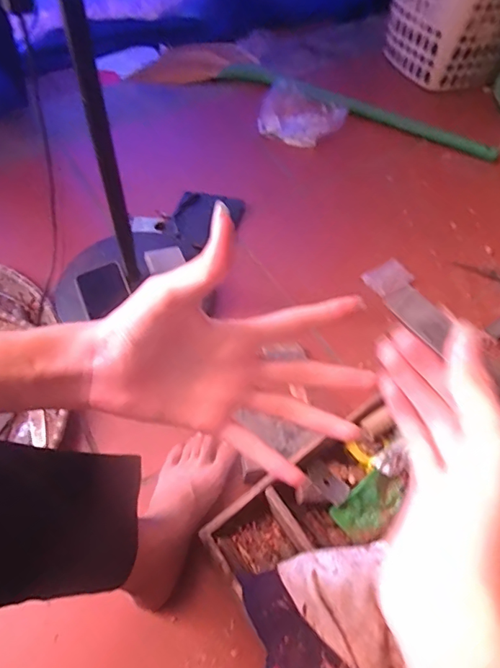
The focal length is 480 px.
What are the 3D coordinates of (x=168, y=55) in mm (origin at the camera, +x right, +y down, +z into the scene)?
(-220, -754, 1304)

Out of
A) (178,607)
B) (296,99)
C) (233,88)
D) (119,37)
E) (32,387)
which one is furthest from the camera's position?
(119,37)

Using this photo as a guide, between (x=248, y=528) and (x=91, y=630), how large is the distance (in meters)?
0.222

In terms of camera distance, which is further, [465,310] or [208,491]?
[465,310]

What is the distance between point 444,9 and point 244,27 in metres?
0.865

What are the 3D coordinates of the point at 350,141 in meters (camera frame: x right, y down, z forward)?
(0.228, -0.436, 1.091)

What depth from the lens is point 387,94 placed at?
1224 millimetres

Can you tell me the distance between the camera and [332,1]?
170.5 centimetres

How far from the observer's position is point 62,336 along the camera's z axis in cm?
29.2

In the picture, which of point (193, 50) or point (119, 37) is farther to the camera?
point (119, 37)

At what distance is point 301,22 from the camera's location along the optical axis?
5.703 feet

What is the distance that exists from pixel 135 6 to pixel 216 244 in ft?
5.289

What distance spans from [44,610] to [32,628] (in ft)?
0.070

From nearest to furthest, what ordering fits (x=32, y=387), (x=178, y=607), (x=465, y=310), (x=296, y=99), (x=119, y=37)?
(x=32, y=387), (x=178, y=607), (x=465, y=310), (x=296, y=99), (x=119, y=37)

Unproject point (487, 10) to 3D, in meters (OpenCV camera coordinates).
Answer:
(0.517, -0.703, 1.046)

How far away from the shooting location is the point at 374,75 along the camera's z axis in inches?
49.96

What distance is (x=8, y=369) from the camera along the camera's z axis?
0.276 meters

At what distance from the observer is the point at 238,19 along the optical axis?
1676 mm

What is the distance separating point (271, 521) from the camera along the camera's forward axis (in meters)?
0.616

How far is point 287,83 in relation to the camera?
1074 mm

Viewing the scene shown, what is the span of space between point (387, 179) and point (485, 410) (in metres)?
0.935

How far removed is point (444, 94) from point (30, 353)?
1.288 metres

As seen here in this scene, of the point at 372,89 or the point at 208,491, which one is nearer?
the point at 208,491
